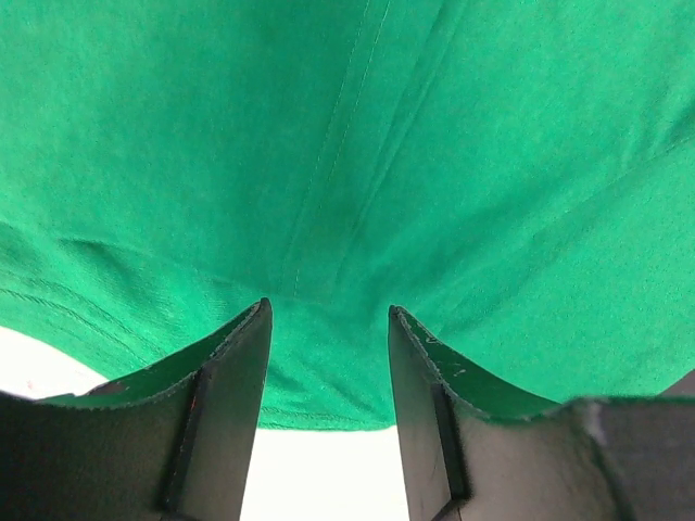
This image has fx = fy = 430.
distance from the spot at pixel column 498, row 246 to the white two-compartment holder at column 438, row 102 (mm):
No white two-compartment holder visible.
